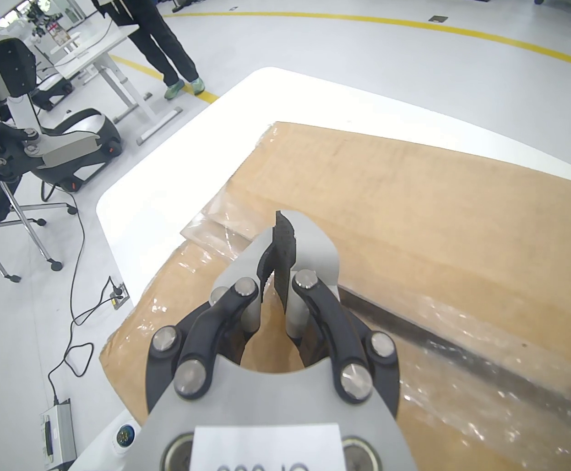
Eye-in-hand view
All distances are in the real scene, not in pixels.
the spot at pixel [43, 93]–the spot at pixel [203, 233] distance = 4.32 m
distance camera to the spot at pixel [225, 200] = 0.18 m
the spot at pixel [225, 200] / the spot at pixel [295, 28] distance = 2.66 m
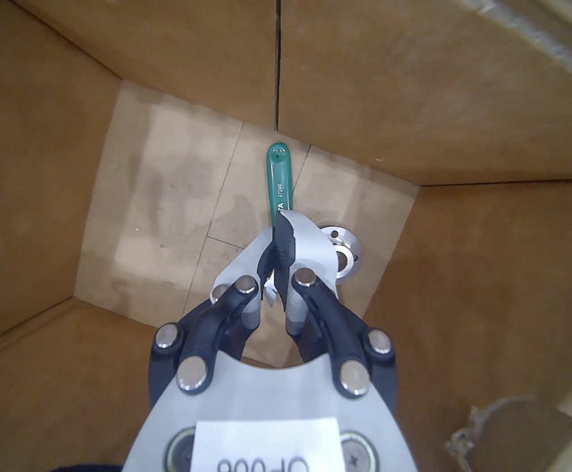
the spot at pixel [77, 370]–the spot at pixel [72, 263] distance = 0.10 m
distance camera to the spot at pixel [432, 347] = 0.12 m
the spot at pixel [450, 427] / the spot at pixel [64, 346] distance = 0.26 m
